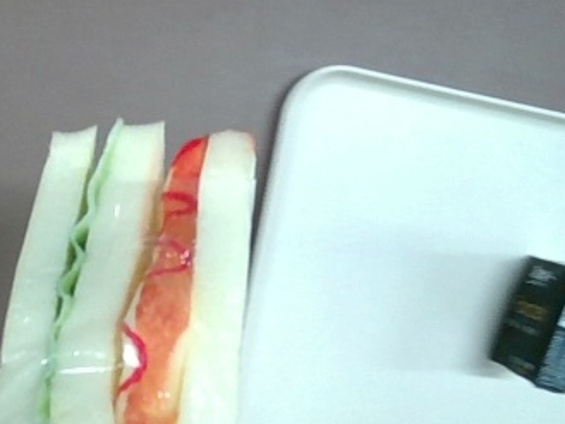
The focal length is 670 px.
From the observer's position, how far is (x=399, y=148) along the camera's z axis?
1.407 feet

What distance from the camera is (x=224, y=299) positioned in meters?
0.116

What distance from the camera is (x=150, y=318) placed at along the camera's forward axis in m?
0.110

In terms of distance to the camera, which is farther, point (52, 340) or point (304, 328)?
point (304, 328)

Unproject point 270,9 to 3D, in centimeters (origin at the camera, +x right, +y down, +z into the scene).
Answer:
(-0.8, -11.9, 40.4)

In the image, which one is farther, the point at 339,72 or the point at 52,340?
the point at 339,72

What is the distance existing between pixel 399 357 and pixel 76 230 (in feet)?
1.157

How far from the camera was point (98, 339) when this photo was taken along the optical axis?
107mm

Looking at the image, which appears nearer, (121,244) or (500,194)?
(121,244)

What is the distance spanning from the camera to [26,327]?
4.44 inches

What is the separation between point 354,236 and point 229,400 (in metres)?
0.321

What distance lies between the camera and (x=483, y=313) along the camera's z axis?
0.453 metres

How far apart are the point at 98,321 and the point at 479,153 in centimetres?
37.0

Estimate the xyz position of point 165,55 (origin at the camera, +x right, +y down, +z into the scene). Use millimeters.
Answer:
(-69, -91, 392)

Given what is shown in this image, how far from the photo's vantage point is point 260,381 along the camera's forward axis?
1.383 ft

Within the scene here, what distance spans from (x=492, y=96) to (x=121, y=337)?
1.241 ft

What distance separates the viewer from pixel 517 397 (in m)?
0.464

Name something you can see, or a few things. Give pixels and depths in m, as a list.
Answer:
- sandwich [124,404]: 0.104 m
- tray [414,352]: 0.444 m
- dark box [550,325]: 0.411 m
